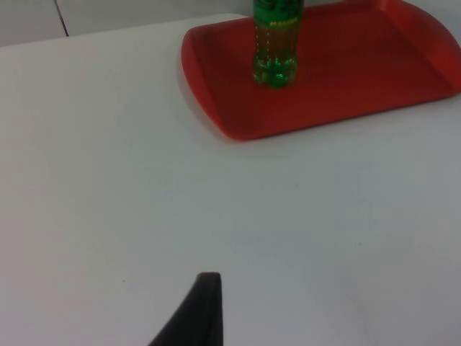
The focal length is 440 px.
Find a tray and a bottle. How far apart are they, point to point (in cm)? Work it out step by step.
Tray: at (373, 55), depth ≈ 66.2 cm
Bottle: at (277, 17), depth ≈ 52.7 cm
Offset in the image plane ≈ 15.6 cm
Depth offset = 66.2 − 52.7 = 13.5 cm
Total distance = √(offset in the image plane² + depth offset²) = √(15.6² + 13.5²) = 20.6 cm
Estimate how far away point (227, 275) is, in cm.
43.6
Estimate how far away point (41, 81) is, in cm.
64.0
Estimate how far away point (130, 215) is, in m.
0.485
